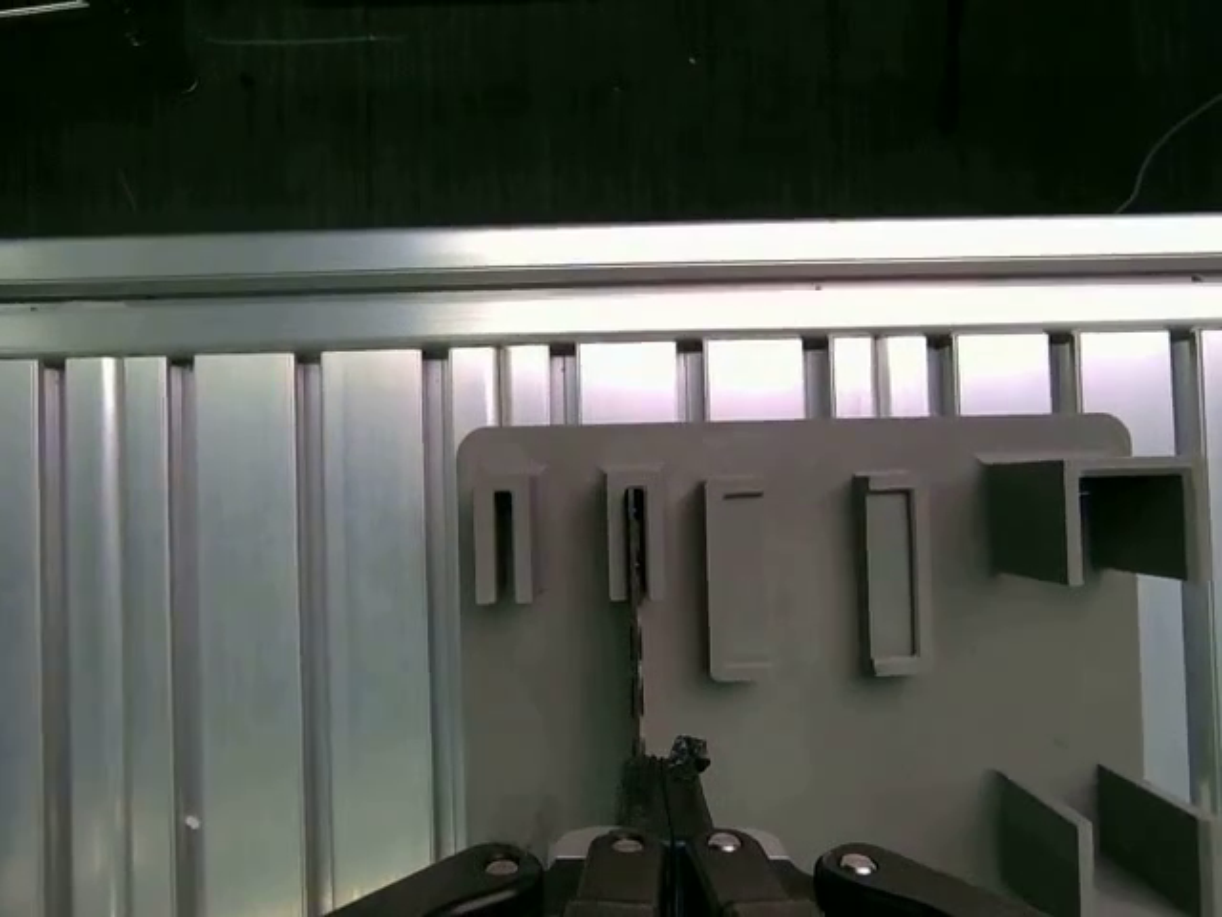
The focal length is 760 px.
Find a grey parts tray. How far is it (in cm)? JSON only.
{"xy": [888, 612], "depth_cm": 22.0}
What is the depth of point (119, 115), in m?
1.028
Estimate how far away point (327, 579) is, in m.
0.233
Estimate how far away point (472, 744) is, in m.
0.227
